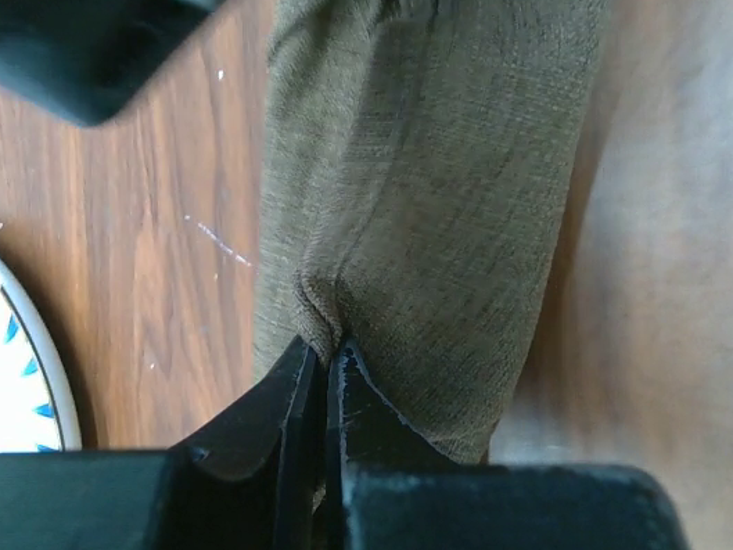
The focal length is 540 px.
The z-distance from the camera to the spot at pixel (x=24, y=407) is 258 mm.
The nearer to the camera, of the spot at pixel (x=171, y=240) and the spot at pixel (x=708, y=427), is the spot at pixel (x=708, y=427).
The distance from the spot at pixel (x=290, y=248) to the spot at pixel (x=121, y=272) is 100 mm.
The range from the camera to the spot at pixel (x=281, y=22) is 149 mm.
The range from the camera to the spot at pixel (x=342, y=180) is 144 mm.
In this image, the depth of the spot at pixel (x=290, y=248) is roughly 159 mm.
